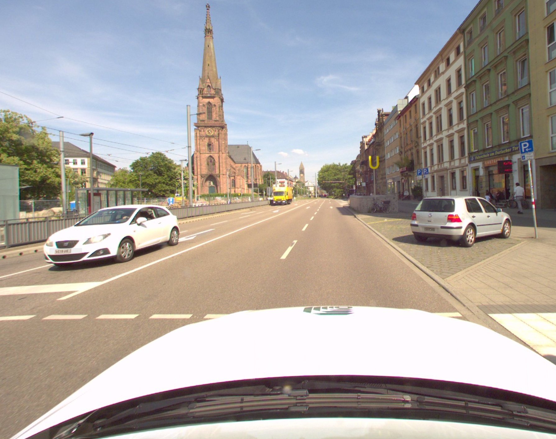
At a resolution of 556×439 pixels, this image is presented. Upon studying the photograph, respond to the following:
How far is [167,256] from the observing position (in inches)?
332

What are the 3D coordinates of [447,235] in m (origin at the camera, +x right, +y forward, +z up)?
(4.67, 7.74, -0.45)

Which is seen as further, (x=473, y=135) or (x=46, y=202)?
(x=46, y=202)

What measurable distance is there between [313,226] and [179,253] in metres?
7.46

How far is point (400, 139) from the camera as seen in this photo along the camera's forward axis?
167ft

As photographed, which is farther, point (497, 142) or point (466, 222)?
point (497, 142)

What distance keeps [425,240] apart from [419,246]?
3.68 ft

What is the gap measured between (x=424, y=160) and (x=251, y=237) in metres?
35.9

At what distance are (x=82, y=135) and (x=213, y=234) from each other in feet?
26.7

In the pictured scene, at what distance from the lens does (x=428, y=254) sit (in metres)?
6.89

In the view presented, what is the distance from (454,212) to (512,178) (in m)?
17.4

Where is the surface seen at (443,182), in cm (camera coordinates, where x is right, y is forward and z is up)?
(1984, 3342, 432)

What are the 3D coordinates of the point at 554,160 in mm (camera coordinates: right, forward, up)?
(16487, 15470, 3420)

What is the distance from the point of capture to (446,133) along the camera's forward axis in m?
30.8

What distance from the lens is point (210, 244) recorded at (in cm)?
1018

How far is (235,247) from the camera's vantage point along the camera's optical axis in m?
9.27

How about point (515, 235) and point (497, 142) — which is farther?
point (497, 142)

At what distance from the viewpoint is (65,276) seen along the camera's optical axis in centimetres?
708

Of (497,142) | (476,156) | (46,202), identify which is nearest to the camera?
(497,142)

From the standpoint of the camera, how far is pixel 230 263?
7.09 m

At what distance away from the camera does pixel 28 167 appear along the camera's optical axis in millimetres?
71038

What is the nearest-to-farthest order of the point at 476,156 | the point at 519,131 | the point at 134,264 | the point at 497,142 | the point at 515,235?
the point at 134,264, the point at 515,235, the point at 519,131, the point at 497,142, the point at 476,156

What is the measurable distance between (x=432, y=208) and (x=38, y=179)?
8189cm
